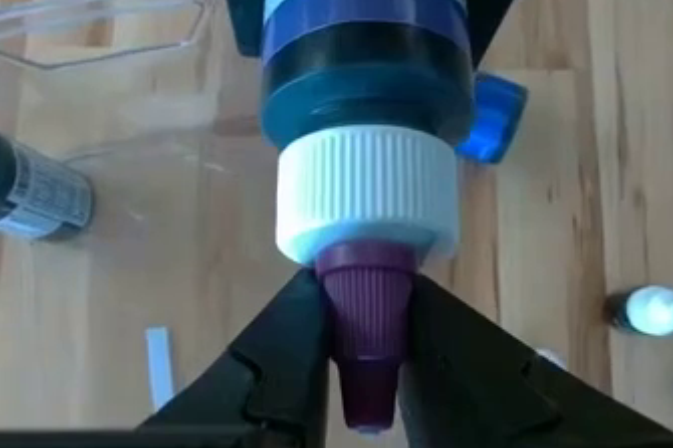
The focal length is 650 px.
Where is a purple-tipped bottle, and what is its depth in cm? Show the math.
Position in the image: (364, 268)
Opposite edges: (366, 240), (366, 430)
Size in the image = 430 - 240 = 190 px
Actual size ≈ 2.6 cm
Depth = focal length * actual size / size in the image = 650 * 2.6 / 190 = 8.9 cm
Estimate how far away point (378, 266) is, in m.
0.091
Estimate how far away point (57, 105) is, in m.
0.309
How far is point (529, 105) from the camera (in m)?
0.289
